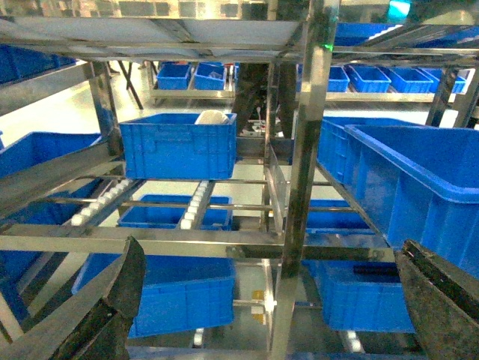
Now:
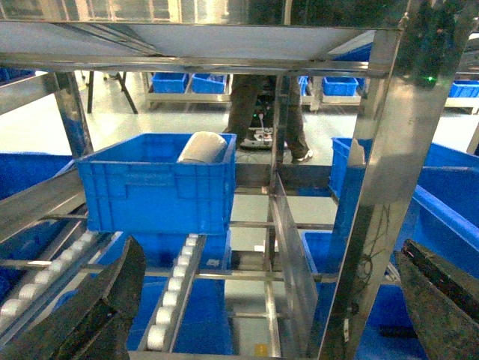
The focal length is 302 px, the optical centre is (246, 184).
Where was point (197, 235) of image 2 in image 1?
[208, 181]
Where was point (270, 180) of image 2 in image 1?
[265, 151]
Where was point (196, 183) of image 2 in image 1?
[208, 139]
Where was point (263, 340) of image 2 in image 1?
[259, 287]
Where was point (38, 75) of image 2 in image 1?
[79, 64]
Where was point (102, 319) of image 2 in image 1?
on the gripper
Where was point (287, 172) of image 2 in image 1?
[279, 146]
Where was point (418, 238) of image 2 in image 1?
[363, 167]
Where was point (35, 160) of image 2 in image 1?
[68, 138]
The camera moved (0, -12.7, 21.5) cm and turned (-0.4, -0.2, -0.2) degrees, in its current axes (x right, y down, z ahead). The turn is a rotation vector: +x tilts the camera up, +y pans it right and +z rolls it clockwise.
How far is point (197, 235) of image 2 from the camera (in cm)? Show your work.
In image 1: (208, 181)
Lens distortion: small
With the camera's turn undone = (208, 181) rotated by (0.4, 0.2, 0.2) degrees = (209, 179)
Disparity in y = 179 − 235 = -56 px
Pixels from centre = 179 − 184 = -5 px
Depth = (focal length × move down − pixels from centre × move ahead) ÷ disparity = (302 × (-12.7) − (-5) × 21.5) ÷ (-56) = (-3835.4 − (-107.5)) ÷ (-56) = -3727.9 ÷ (-56) = 66.6 cm
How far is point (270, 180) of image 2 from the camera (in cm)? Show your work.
In image 1: (265, 151)
Lens distortion: small
With the camera's turn undone = (265, 151) rotated by (0.4, 0.2, 0.2) degrees = (266, 149)
Disparity in y = 149 − 180 = -31 px
Pixels from centre = 149 − 184 = -35 px
Depth = (focal length × move down − pixels from centre × move ahead) ÷ disparity = (302 × (-12.7) − (-35) × 21.5) ÷ (-31) = (-3835.4 − (-752.5)) ÷ (-31) = -3082.9 ÷ (-31) = 99.4 cm
